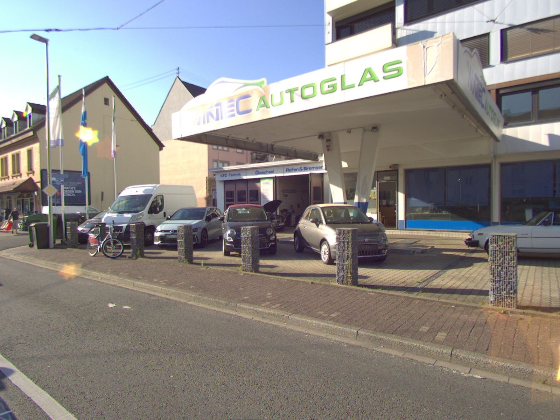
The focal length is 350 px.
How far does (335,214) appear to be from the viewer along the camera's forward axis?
11364mm

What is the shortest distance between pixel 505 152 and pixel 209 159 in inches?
1254

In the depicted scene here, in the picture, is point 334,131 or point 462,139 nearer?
point 334,131

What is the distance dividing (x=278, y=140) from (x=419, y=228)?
7.79m

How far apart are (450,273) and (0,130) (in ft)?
137

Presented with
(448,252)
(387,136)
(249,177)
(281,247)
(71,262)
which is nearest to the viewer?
(71,262)

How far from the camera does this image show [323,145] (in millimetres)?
15308

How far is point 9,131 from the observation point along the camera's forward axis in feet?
102

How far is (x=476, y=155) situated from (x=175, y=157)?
36528mm

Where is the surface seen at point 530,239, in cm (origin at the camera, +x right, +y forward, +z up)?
(600, 890, -69)

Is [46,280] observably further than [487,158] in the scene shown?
No

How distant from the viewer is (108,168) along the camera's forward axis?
30590mm

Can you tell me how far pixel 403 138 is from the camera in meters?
14.3

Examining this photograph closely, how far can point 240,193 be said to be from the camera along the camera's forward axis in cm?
2710

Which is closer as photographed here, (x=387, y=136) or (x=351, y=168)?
(x=387, y=136)

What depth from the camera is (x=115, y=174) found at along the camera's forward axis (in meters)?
31.0

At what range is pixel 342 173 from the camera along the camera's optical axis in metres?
12.5

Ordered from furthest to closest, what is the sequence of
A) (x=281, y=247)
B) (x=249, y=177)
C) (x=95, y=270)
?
(x=249, y=177) → (x=281, y=247) → (x=95, y=270)

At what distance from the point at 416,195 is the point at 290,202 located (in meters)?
9.45

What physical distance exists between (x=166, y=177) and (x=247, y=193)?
2532 cm

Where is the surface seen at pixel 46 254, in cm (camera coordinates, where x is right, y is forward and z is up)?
(-833, 1185, -156)

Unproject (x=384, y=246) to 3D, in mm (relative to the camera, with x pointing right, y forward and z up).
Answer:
(2491, 8585, -863)

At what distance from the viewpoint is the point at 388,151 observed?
16.6m
